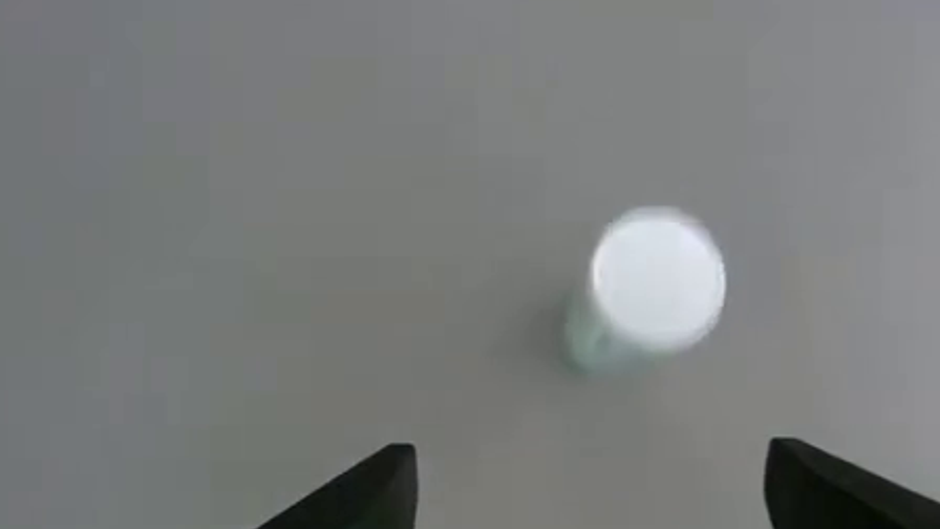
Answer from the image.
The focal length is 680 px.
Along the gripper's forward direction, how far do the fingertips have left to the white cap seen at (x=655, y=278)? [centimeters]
Close to 2.5 centimeters.
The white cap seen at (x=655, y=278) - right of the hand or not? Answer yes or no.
Yes
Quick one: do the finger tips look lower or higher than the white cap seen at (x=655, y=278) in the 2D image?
The finger tips are lower in the 2D image.
